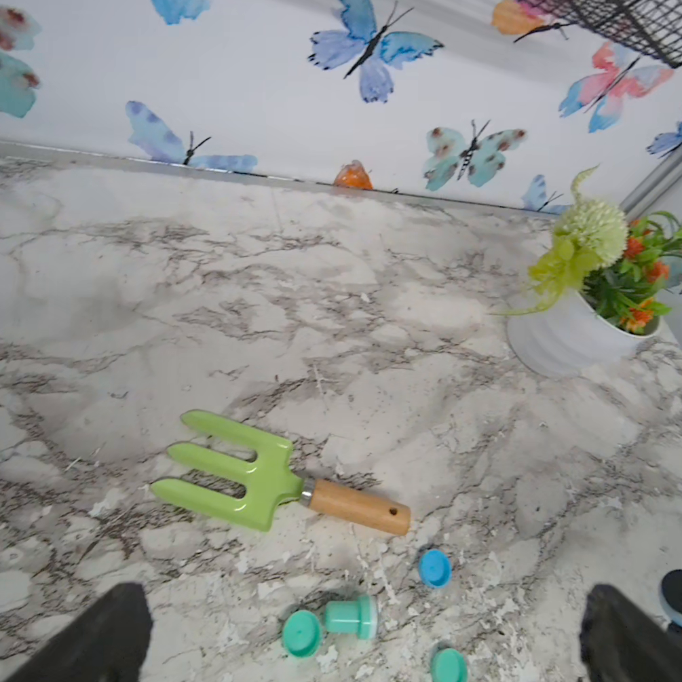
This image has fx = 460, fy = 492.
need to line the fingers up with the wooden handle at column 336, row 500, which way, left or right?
left

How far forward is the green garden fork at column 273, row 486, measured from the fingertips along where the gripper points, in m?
0.205 meters

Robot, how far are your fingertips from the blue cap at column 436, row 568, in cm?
30.9 centimeters

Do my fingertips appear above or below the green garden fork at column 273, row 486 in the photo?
below

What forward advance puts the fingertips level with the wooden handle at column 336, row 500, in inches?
7.7 inches

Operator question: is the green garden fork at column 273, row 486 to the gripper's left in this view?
yes

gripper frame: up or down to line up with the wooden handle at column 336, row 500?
down

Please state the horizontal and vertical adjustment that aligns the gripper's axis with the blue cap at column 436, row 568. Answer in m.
right by 0.063 meters / down by 0.233 meters

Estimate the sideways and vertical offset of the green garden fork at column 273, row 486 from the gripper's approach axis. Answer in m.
left by 0.065 meters / down by 0.162 meters

